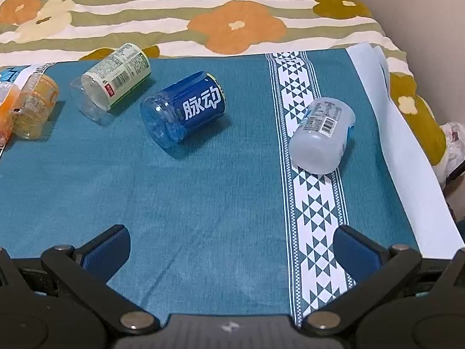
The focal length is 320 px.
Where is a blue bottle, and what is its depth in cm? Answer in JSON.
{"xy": [173, 112], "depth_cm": 33.9}
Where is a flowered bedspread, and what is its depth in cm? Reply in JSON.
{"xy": [211, 7], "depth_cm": 93.8}
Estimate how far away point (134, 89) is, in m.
0.446
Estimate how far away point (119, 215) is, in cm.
32.9
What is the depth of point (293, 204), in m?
0.336
